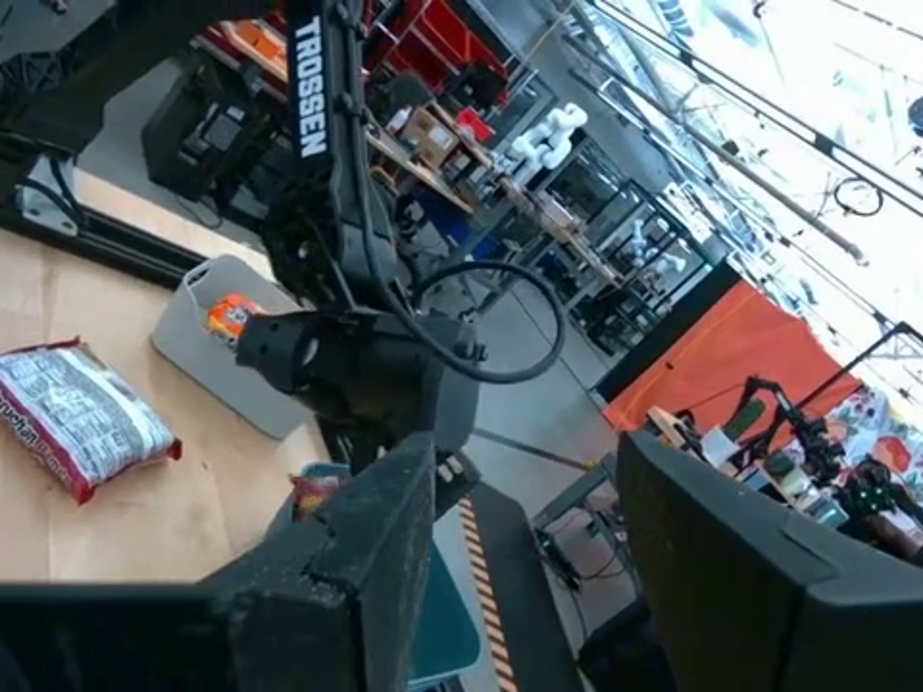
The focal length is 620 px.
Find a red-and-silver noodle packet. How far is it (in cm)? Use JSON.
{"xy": [91, 431], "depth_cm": 45.6}
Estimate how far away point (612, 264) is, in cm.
545.2
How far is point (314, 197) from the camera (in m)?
0.374
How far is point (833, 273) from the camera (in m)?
4.423
